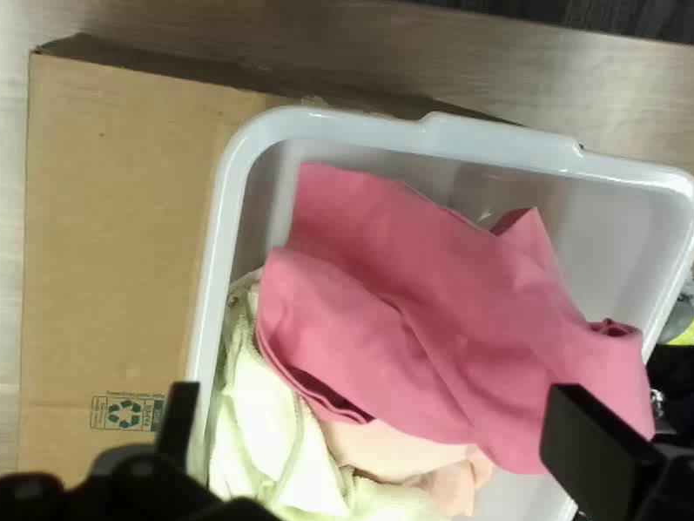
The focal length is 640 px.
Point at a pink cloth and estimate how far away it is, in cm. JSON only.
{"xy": [423, 329], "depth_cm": 34.3}
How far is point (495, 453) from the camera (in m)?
0.33
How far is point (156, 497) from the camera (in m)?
0.11
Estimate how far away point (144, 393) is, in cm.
45.6
